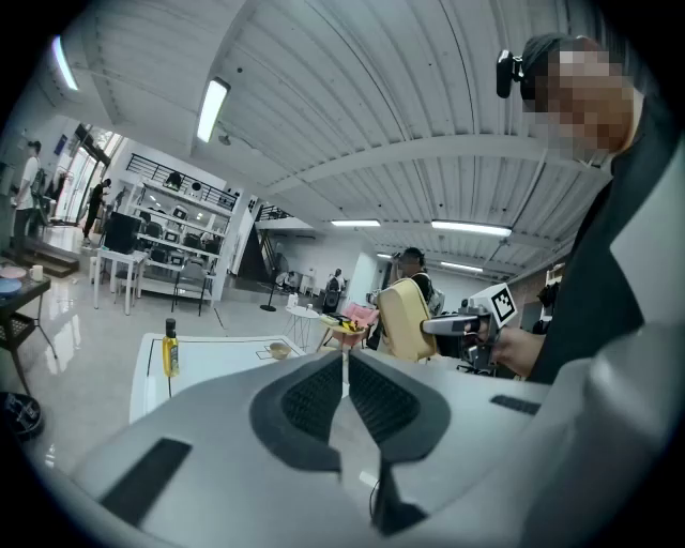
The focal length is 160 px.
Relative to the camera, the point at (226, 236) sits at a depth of 2909 mm.
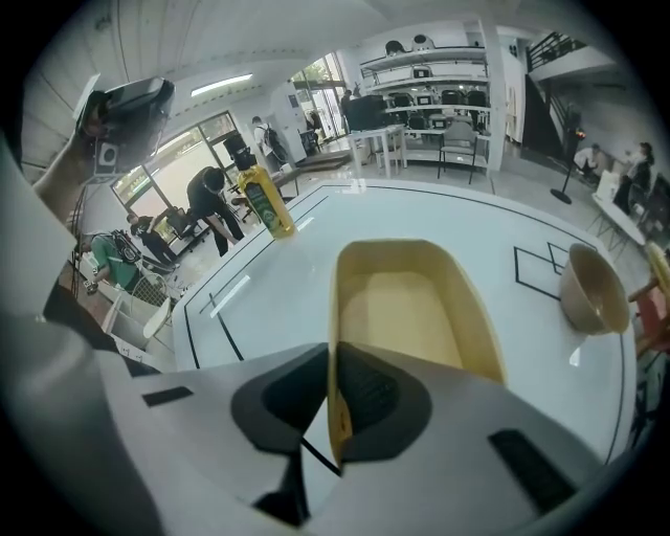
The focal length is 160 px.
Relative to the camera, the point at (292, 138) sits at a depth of 3976 mm.
